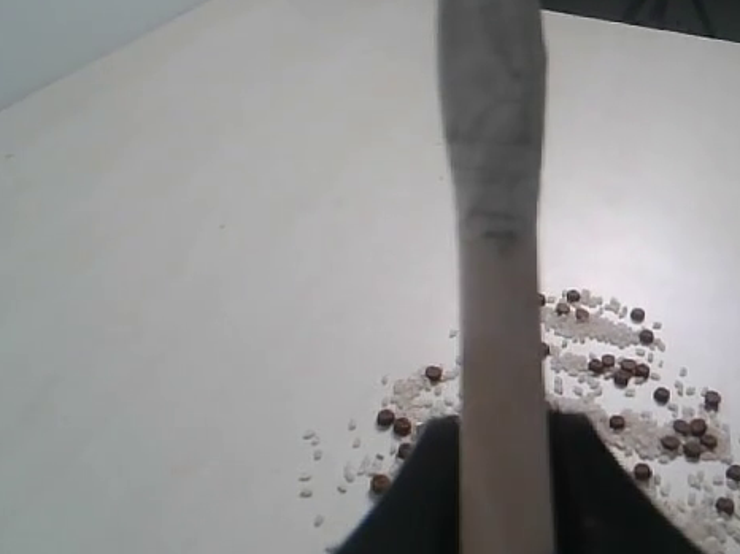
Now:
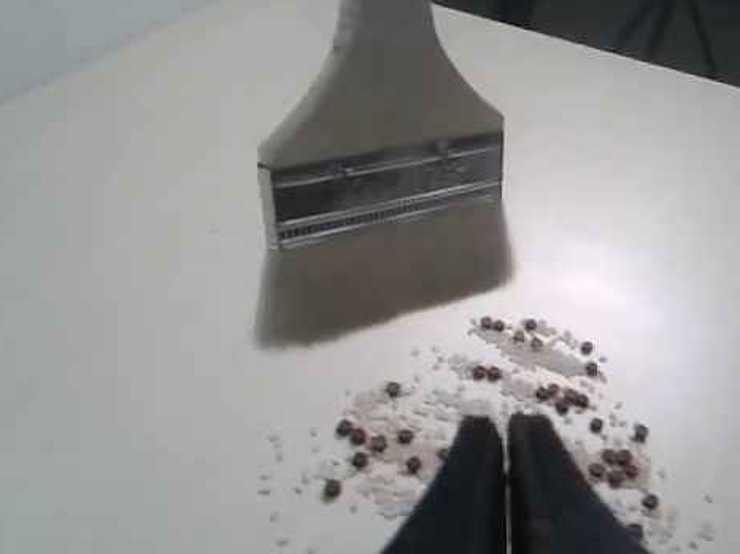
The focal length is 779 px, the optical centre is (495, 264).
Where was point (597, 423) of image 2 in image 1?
[663, 392]
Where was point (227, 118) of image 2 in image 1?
[228, 113]
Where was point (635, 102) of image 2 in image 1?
[653, 67]
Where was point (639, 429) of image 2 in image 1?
[709, 396]
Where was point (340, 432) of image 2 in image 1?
[381, 423]
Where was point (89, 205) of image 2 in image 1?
[87, 209]
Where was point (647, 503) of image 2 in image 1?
[732, 475]
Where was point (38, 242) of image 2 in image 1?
[34, 250]
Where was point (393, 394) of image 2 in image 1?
[434, 379]
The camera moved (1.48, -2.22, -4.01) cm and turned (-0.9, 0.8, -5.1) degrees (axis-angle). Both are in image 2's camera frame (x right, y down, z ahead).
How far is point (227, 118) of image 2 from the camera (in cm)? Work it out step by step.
In image 1: (228, 113)
Lens distortion: small
Without the rotation = (228, 113) rotated by (0.9, -0.8, 5.1) degrees = (230, 76)
Shift in y = 76 - 118 = -42 px
Pixels from centre = 76 - 264 = -188 px
Depth = (focal length * move down - pixels from centre * move ahead) / shift = (779 * (-2.22) - (-188) * (-4.01)) / (-42) = (-1729.38 - 753.88) / (-42) = -2483.26 / (-42) = 59.1 cm
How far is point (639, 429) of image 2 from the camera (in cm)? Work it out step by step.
In image 1: (709, 396)
Lens distortion: small
Without the rotation = (709, 396) rotated by (0.9, -0.8, 5.1) degrees = (685, 401)
Shift in x = 685 - 639 = 46 px
Pixels from centre = 685 - 495 = 190 px
Depth = (focal length * move right - pixels from centre * move ahead) / shift = (779 * 1.48 - 190 * (-4.01)) / 46 = (1152.92 - (-761.9)) / 46 = 1914.82 / 46 = 41.6 cm
